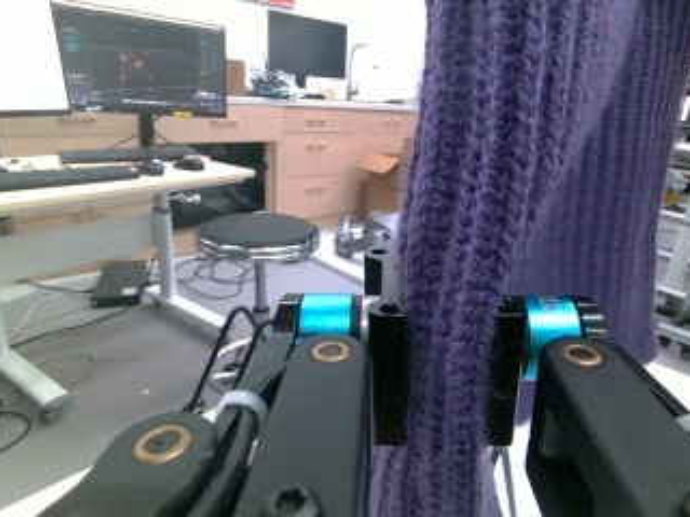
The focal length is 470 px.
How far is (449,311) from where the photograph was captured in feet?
0.268

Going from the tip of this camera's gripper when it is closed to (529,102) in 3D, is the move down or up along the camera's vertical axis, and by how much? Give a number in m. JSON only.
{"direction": "up", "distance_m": 0.032}

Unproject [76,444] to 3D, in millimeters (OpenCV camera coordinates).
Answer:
(-711, 497, 1299)

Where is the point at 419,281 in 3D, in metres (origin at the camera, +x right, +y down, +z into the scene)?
(0.014, 0.004, 0.084)

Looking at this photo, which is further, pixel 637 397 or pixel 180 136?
pixel 180 136

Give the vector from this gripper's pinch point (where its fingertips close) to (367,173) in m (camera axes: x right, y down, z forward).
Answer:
(0.146, -0.600, 3.141)

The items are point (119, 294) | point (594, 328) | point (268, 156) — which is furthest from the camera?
point (268, 156)

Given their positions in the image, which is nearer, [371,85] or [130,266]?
[130,266]

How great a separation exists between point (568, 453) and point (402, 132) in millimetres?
3508

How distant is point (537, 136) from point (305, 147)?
9.629 feet

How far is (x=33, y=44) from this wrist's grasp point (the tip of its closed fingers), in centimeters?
164.8

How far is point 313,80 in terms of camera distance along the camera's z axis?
332.1 centimetres

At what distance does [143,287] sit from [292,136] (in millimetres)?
1254

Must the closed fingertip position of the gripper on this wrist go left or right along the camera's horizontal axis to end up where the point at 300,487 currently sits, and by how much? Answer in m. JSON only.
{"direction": "left", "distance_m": 0.023}

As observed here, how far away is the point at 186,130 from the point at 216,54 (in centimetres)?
70.2

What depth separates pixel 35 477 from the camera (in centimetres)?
119.7

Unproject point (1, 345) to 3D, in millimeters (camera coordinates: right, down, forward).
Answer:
(-1082, 276, 1561)

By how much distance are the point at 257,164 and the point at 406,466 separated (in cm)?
282.8

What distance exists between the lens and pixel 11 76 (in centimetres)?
135.1

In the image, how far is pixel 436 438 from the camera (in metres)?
0.087

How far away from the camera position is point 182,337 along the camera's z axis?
1.838m

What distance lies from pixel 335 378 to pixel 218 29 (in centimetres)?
198.4

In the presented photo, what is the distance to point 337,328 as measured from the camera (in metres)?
0.088

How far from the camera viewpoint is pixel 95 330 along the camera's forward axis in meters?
1.867

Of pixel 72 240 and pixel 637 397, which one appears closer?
pixel 637 397

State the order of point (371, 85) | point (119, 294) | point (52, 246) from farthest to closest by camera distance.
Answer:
point (371, 85)
point (119, 294)
point (52, 246)

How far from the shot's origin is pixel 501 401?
8.6 cm
